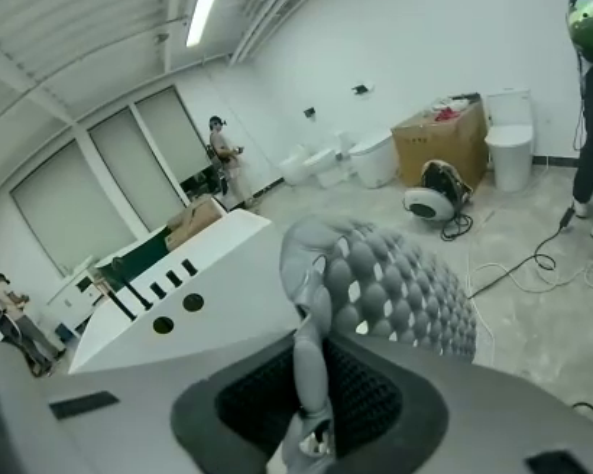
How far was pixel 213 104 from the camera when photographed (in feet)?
11.402

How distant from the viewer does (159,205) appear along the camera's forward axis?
3.527 m

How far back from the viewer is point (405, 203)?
1357mm

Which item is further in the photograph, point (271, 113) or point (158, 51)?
point (271, 113)

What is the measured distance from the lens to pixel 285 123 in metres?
3.932

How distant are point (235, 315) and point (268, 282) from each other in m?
0.271

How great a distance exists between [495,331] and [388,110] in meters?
2.490

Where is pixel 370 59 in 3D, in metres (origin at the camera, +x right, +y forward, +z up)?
(0.818, 1.953, 2.019)

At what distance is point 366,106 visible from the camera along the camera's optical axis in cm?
241.1

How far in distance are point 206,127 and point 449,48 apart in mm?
3751

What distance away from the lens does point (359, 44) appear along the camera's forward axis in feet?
6.258

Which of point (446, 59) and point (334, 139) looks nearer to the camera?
point (446, 59)

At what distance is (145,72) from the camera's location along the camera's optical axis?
8.606 feet

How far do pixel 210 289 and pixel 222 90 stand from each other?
391.3 centimetres

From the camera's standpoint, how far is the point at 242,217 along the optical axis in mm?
1526

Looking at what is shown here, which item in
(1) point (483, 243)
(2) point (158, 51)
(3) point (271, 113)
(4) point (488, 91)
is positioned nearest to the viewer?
(1) point (483, 243)

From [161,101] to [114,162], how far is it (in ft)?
4.296

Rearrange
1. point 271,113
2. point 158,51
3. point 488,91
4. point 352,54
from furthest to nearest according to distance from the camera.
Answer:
1. point 271,113
2. point 158,51
3. point 352,54
4. point 488,91

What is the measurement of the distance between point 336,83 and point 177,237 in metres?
2.872

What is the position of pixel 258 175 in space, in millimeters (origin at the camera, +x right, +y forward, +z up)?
(-761, 4153, 1200)

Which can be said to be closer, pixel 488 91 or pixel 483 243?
pixel 483 243

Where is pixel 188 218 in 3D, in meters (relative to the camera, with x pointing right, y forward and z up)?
(-1.332, 2.560, 0.214)

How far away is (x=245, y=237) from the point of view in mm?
1182
